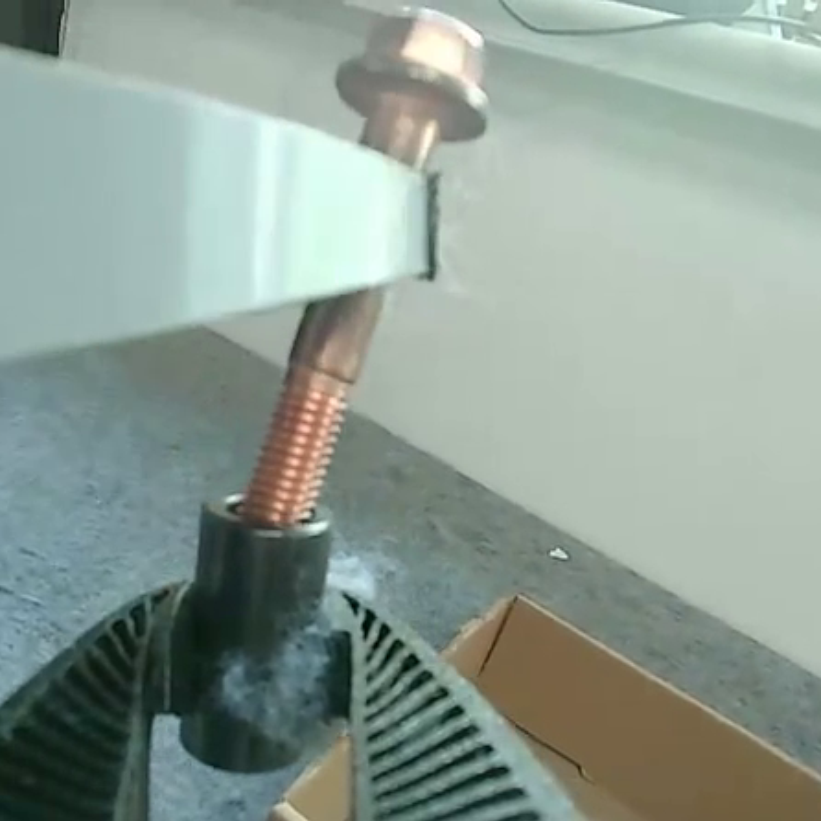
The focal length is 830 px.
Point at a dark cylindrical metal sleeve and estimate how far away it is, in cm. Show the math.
Location: (253, 617)
Opposite edges: (252, 770), (255, 527)
Span in pixels = sqrt((255 - 252)^2 + (770 - 527)^2) = 243 px
True span: about 3.2 cm
Distance from the camera = focal length * true span / span in pixels = 830 * 3.2 / 243 = 10.9 cm
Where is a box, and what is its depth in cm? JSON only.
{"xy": [691, 799], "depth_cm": 28.6}
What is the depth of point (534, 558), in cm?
44.5
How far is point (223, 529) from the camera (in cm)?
10.6
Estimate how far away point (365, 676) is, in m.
0.102
